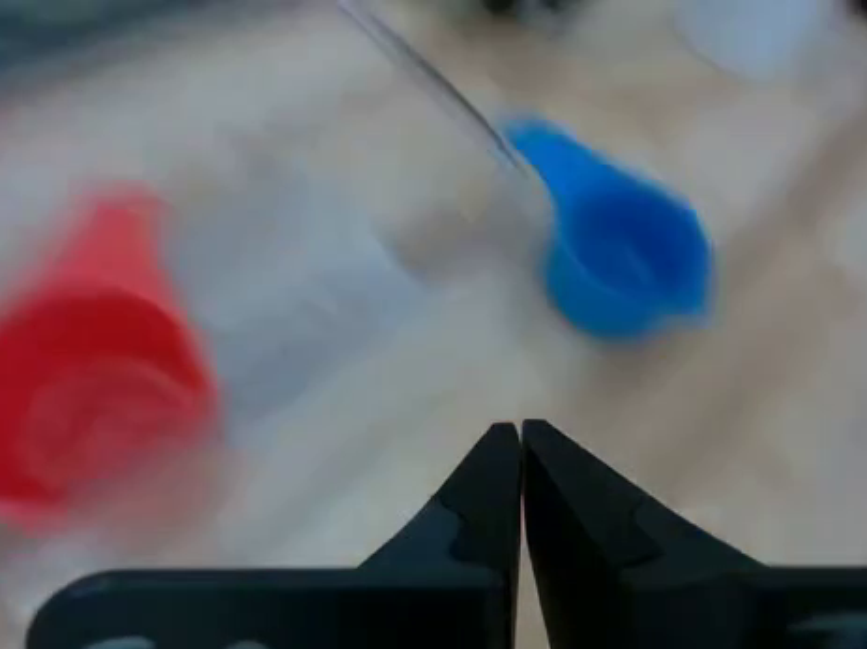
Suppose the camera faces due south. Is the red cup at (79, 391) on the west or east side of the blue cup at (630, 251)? east
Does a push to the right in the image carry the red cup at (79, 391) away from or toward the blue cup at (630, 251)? toward
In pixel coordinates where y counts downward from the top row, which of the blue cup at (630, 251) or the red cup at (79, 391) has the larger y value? the red cup
